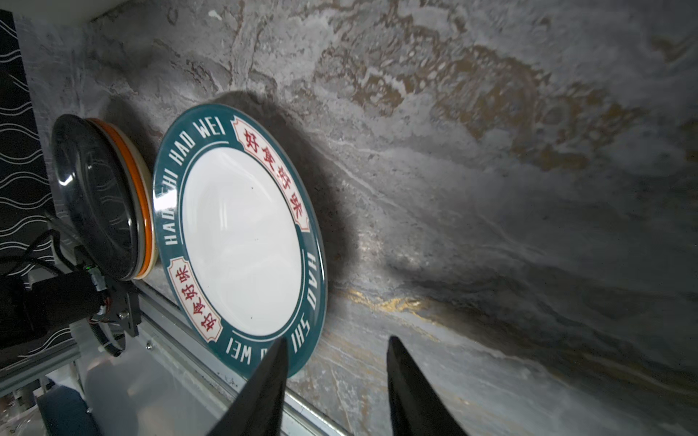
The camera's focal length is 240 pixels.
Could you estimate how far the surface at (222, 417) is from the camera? around 6.0cm
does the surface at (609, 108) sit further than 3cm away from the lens yes
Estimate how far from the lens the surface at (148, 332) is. around 30.8cm
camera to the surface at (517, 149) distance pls around 9.1cm
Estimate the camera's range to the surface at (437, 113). around 10.2cm
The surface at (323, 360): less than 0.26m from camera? yes
